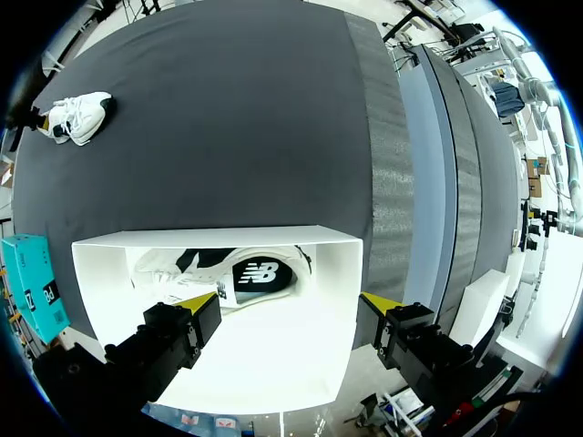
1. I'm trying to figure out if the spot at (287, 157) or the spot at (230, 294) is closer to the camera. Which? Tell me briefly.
Closer: the spot at (230, 294)
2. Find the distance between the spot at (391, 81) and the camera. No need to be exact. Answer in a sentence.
It's about 34 cm away.
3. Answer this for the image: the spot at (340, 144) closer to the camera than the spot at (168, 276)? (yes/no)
No
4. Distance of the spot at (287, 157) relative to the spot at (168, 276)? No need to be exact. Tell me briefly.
About 26 cm, straight-line.
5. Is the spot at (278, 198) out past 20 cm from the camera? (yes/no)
Yes
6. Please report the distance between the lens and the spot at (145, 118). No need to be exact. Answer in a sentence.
It's roughly 25 cm from the lens.
